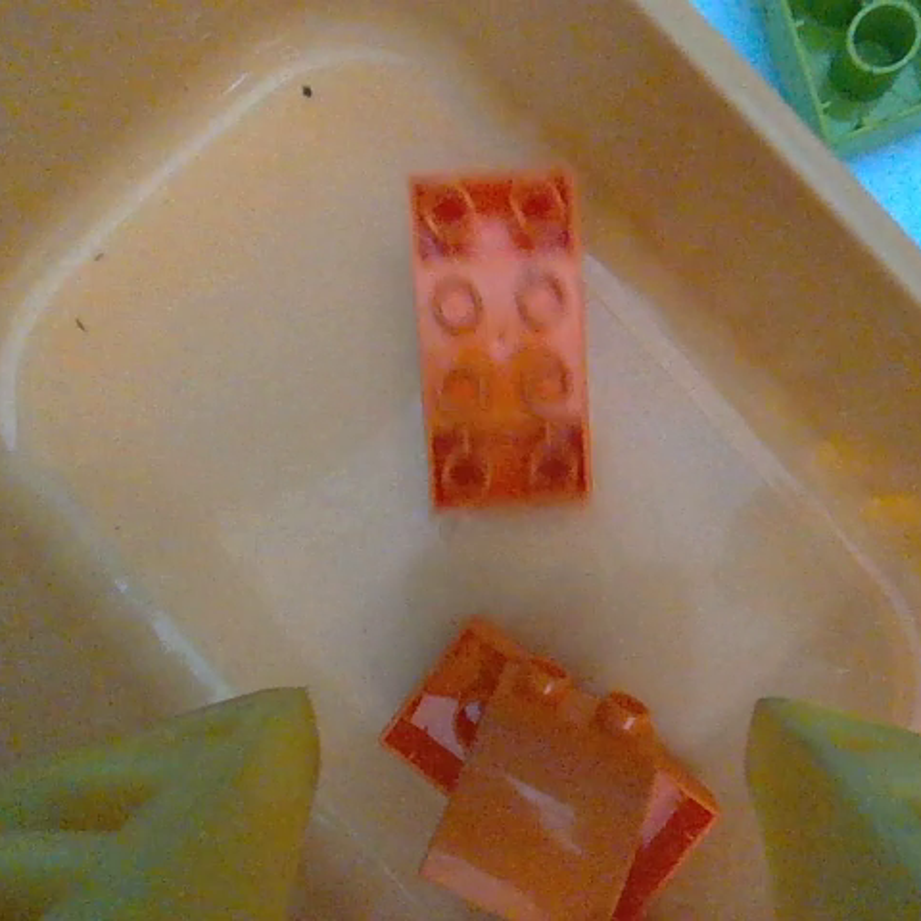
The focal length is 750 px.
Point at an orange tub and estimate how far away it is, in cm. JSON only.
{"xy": [808, 307], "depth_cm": 12.8}
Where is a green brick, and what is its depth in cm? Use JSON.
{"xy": [875, 68], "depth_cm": 14.7}
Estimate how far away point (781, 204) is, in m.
0.113
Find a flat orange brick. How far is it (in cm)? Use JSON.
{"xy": [501, 336], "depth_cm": 14.0}
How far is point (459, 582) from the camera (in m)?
0.163
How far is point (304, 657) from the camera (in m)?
0.164
